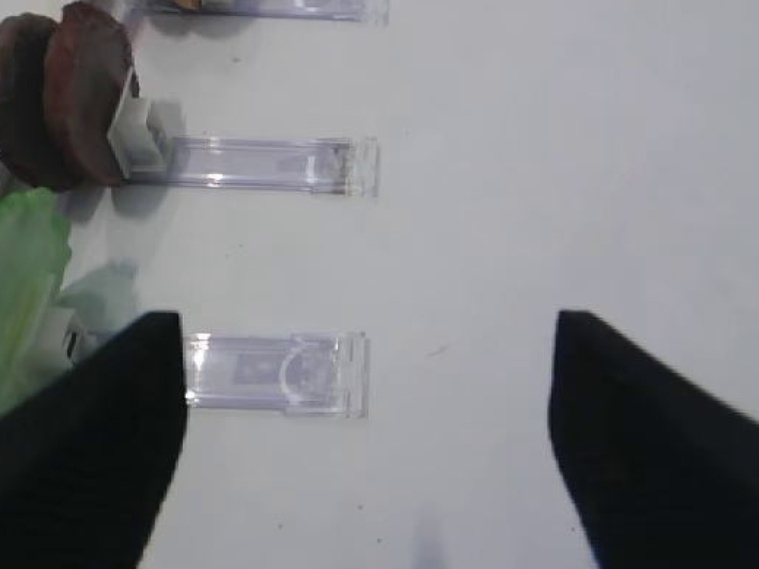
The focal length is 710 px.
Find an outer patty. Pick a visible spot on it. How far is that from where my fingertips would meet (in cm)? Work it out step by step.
Where the fingertips would meet: at (367, 356), depth ≈ 12.2 cm
Outer patty: at (88, 63), depth ≈ 34.5 cm
Forward = object depth - fingertip depth = 34.5 - 12.2 = 22.3 cm
Right of the fingertips ≈ -13.5 cm
Down from the fingertips ≈ -9.6 cm
Total distance = sqrt(forward^2 + right^2 + down^2) = sqrt(22.3^2 + (-13.5)^2 + (-9.6)^2) = 27.8 cm
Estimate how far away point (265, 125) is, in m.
0.431
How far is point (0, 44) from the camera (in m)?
0.336
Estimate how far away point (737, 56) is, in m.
0.469
